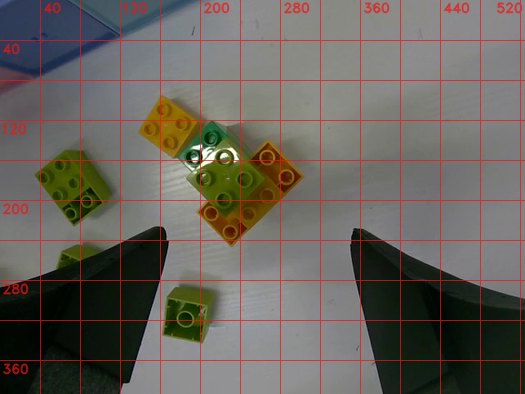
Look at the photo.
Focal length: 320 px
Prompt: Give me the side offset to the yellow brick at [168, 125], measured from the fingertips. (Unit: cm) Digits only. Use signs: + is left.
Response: +6.5

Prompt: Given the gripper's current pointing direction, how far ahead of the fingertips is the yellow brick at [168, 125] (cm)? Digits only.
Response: 9.8

